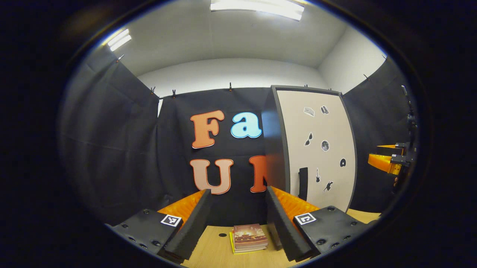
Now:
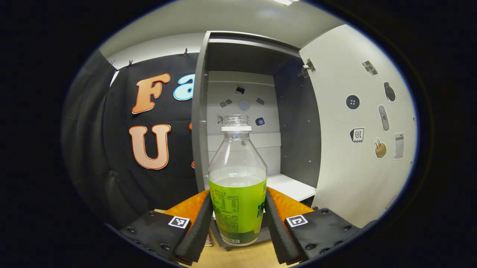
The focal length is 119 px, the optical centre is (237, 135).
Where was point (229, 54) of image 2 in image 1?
hidden
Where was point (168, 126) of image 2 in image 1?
[231, 161]
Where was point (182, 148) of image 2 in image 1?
[244, 177]
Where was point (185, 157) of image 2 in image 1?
[246, 184]
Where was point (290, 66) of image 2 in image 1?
hidden
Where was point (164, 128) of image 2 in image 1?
[228, 162]
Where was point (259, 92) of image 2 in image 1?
hidden
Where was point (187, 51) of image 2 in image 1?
[231, 86]
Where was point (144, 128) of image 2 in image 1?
[207, 162]
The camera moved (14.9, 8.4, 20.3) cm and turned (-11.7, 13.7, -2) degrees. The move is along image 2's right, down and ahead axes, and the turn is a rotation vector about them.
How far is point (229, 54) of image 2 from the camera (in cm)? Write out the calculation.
Match in image 1: hidden, so can't triangulate
Depth by eye ~ 37.0 cm
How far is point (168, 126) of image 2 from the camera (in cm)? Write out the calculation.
Match in image 1: (231, 161)
Lens distortion: too large to triangulate
Depth by eye ~ 59.0 cm
